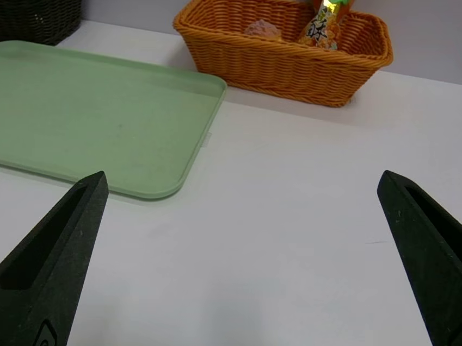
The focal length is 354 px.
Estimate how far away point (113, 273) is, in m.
0.295
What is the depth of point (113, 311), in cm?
27.1
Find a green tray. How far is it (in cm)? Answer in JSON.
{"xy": [39, 114], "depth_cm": 44.6}
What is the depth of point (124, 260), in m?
0.305
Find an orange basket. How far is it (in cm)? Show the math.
Position in the image: (285, 60)
Opposite edges: (190, 53), (393, 53)
Span in pixels = 393 − 190 = 203 px
Real span ≈ 26.8 cm
Distance from the camera = focal length × real span / span in pixels = 354 × 26.8 / 203 = 46.7 cm
